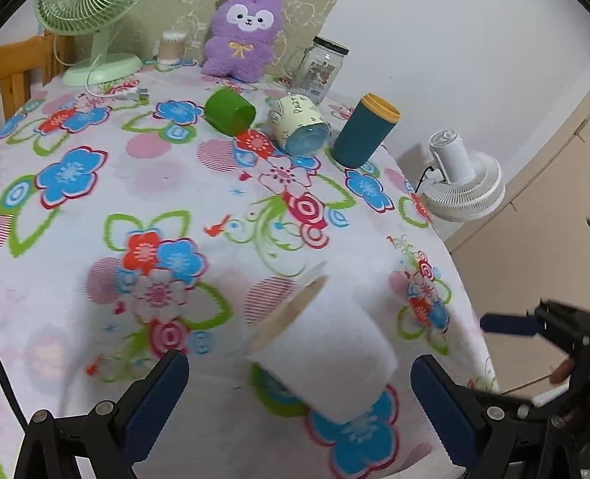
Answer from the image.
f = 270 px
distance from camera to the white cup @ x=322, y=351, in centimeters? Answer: ~12.4 cm
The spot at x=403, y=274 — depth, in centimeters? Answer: ~27.4 cm
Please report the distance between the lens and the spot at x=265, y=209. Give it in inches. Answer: ~10.0 in
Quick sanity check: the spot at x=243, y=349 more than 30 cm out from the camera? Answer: No
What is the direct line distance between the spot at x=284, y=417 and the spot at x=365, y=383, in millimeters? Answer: ~62 mm
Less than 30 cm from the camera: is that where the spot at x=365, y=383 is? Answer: Yes
